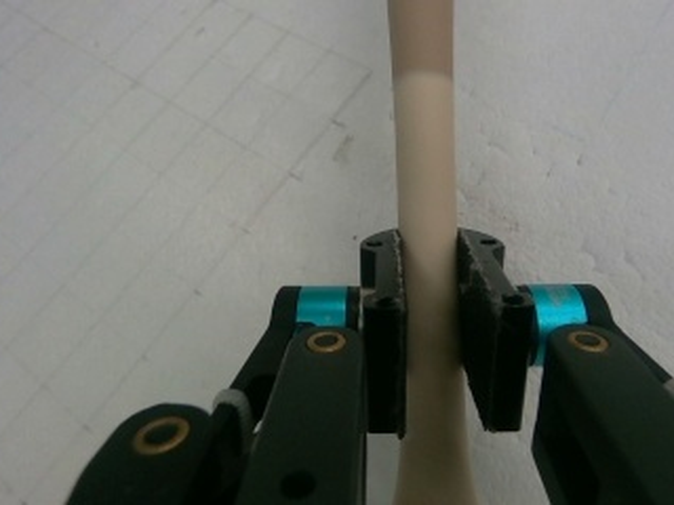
<question>Which object, pixel [533, 228] or pixel [165, 224], has more distance to the camera?</question>
<answer>Pixel [165, 224]</answer>
<question>camera to pixel [350, 360] distance pls
Use cm.</question>
<answer>6.3 centimetres</answer>
<question>Give an estimate of the distance between pixel [533, 228] and pixel [618, 182]. Use cm.</question>
<answer>3.0 centimetres</answer>
<question>Compare the depth of pixel [135, 137] and pixel [666, 175]. Which is farther?</question>
<answer>Pixel [135, 137]</answer>
<question>Please compute the straight-line distance between pixel [350, 360] and pixel [135, 137]. Use cm.</question>
<answer>14.4 centimetres</answer>
<question>What distance is there between pixel [670, 198] and pixel [165, 224]? Use cm.</question>
<answer>15.7 centimetres</answer>
<question>how far away is pixel [670, 198] from the camera in this shot
Use cm.</question>
<answer>12.5 centimetres</answer>
<question>How much distance separates the camera from pixel [618, 182]? Use cm.</question>
<answer>13.0 centimetres</answer>
